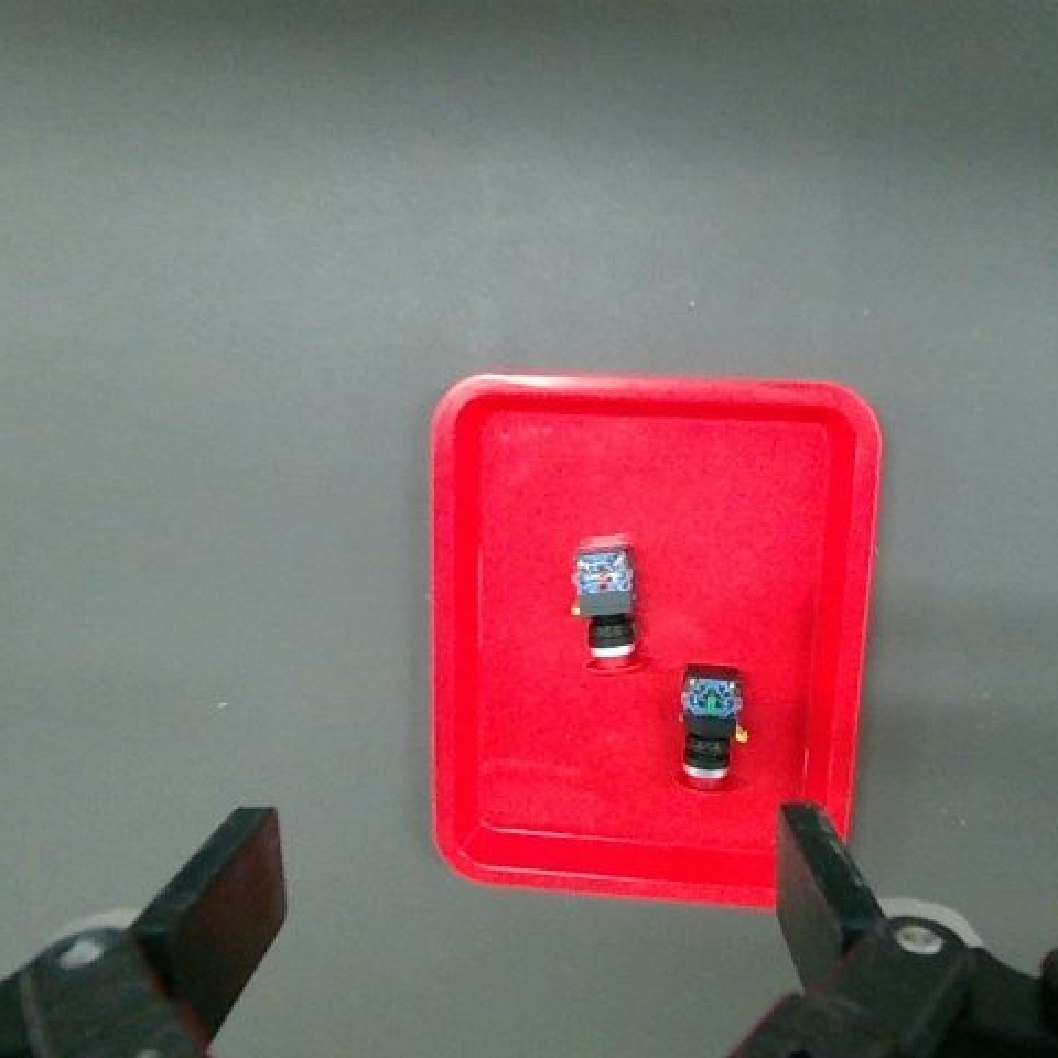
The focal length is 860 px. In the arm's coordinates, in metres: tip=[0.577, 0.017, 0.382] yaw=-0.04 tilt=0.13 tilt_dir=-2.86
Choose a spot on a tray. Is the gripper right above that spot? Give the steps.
Tray: at (516, 660)
Going straight down, the gripper lands at: (642, 558)
Error right in the picture ≈ -0.084 m
Error up in the picture ≈ -0.068 m
Picture right, in the arm's axes = (cos(yaw), sin(yaw)) = (cos(-0.04), sin(-0.04)) = (0.999, -0.040)
Picture up, in the arm's axes = (-sin(yaw), cos(yaw)) = (0.040, 0.999)
Move = error right × picture right + error up × picture up = -0.084 × (0.999, -0.040) + (-0.068) × (0.040, 0.999) = (-0.087, -0.065) m
Goal = tip + move = (0.577, 0.017) + (-0.087, -0.065) = (0.490, -0.048) m
Length of the move = √((-0.087)² + (-0.065)²) = 0.109 m
Lined up (within 0.02 m)? 0.109 ≥ 0.02, so no
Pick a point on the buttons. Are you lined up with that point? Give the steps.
Buttons: at (607, 596)
Going straight down, the gripper lands at: (642, 558)
Error right in the picture ≈ -0.021 m
Error up in the picture ≈ -0.020 m
Picture right, in the arm's axes = (cos(yaw), sin(yaw)) = (cos(-0.04), sin(-0.04)) = (0.999, -0.040)
Picture up, in the arm's axes = (-sin(yaw), cos(yaw)) = (0.040, 0.999)
Move = error right × picture right + error up × picture up = -0.021 × (0.999, -0.040) + (-0.020) × (0.040, 0.999) = (-0.022, -0.019) m
Goal = tip + move = (0.577, 0.017) + (-0.022, -0.019) = (0.555, -0.002) m
Length of the move = √((-0.022)² + (-0.019)²) = 0.029 m
Lined up (within 0.02 m)? 0.029 ≥ 0.02, so no
